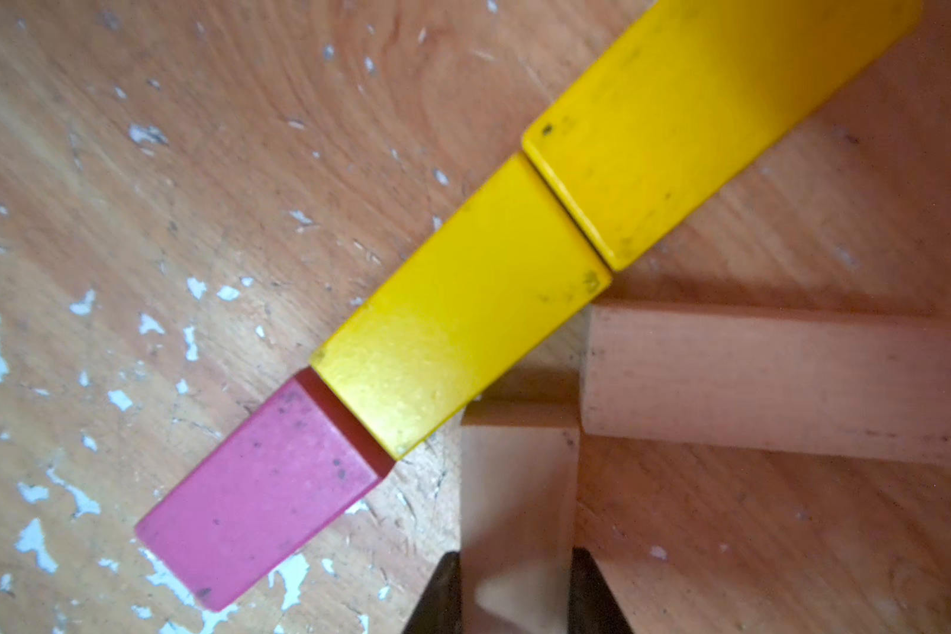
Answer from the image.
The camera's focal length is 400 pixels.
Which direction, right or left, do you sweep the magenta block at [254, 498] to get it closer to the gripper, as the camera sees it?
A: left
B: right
B
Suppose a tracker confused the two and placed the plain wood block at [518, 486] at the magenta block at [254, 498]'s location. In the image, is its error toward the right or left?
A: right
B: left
B
